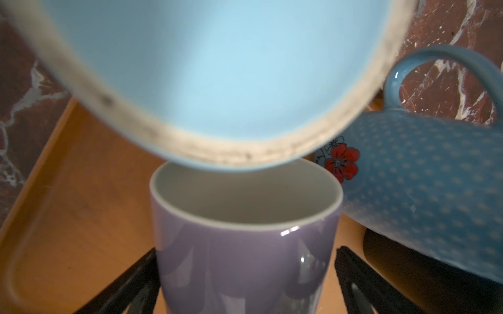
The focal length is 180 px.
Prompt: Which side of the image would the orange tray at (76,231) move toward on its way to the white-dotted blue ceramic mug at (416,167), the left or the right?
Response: right

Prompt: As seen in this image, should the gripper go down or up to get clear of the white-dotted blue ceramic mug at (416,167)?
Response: down

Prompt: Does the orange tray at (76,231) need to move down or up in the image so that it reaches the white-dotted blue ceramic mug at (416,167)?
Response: up

